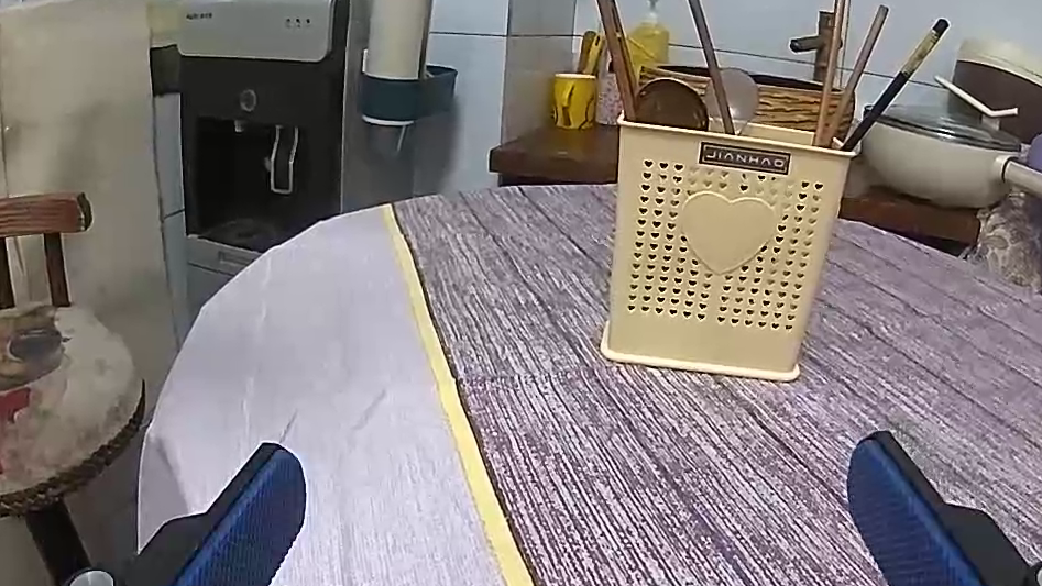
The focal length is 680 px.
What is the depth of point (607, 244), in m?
0.652
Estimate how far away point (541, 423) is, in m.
0.358
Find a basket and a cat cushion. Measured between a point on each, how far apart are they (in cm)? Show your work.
Basket: at (722, 223), depth ≈ 39.1 cm
Cat cushion: at (7, 407), depth ≈ 42.2 cm
Offset in the image plane ≈ 60.2 cm
Depth offset = 42.2 − 39.1 = 3.1 cm
Straight-line distance = √(offset in the image plane² + depth offset²) = √(60.2² + 3.1²) = 60.3 cm
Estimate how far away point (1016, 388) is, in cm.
41.9
